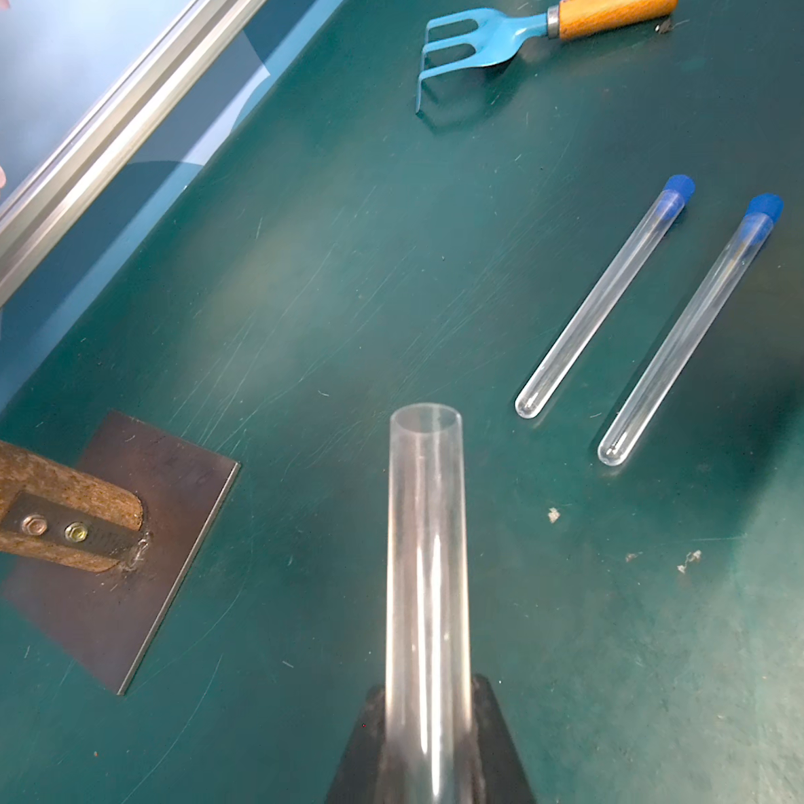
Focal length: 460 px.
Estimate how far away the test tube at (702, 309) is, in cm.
23.4
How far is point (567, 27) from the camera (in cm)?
32.9
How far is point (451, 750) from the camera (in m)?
0.074
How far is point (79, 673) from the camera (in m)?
0.270
